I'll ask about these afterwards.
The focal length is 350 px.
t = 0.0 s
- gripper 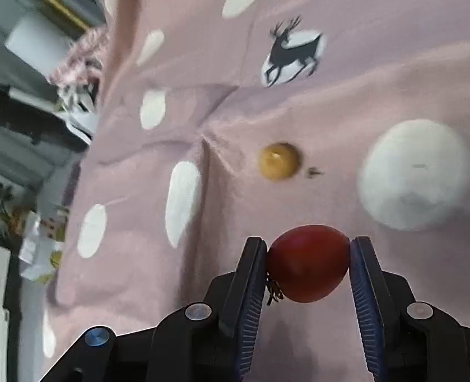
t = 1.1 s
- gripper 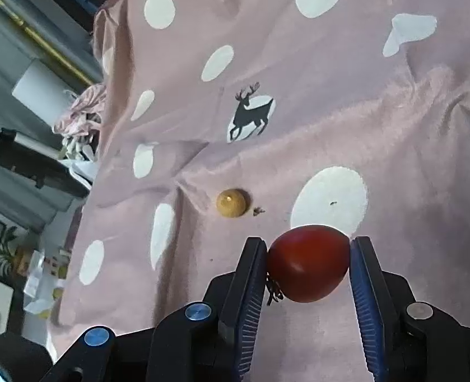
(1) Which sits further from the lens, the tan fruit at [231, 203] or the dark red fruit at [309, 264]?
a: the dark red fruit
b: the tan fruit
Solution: b: the tan fruit
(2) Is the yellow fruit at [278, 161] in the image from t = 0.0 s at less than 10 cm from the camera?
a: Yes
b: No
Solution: b: No
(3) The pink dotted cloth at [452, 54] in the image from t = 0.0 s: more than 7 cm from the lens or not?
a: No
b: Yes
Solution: b: Yes
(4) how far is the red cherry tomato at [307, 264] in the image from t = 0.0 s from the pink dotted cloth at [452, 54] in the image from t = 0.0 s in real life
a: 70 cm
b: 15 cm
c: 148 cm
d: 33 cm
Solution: b: 15 cm
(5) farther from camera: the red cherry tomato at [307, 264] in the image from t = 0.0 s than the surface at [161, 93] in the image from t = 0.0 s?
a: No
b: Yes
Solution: a: No
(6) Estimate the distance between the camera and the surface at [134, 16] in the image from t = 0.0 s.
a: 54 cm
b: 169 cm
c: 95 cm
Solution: a: 54 cm
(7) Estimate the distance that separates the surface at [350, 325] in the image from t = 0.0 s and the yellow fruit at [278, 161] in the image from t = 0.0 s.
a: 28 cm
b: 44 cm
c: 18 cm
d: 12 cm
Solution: d: 12 cm
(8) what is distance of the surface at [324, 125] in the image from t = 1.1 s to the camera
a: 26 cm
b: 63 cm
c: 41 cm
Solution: a: 26 cm
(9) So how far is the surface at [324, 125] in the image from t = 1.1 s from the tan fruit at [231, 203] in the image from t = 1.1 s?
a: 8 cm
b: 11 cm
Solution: b: 11 cm
